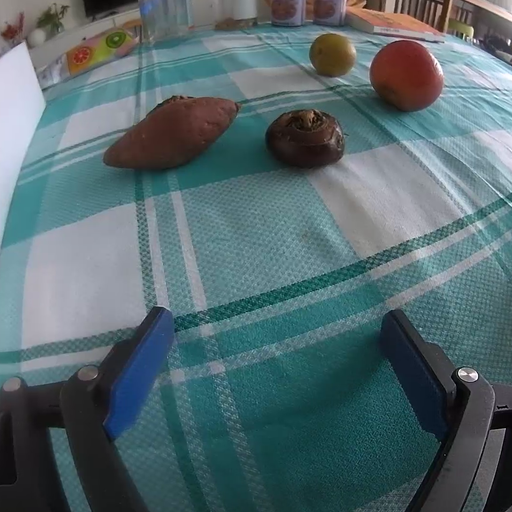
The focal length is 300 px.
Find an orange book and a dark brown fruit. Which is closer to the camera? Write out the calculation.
Orange book: at (400, 25), depth ~ 45.0 cm
Dark brown fruit: at (304, 138), depth ~ 16.4 cm
Comparison: 16.4 < 45.0
Answer: dark brown fruit
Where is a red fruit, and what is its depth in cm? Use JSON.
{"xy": [405, 75], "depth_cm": 20.2}
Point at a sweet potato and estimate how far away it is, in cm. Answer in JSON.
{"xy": [181, 127], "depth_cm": 15.9}
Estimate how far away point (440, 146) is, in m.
0.203
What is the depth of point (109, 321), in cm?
11.4
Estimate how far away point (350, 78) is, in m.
0.279
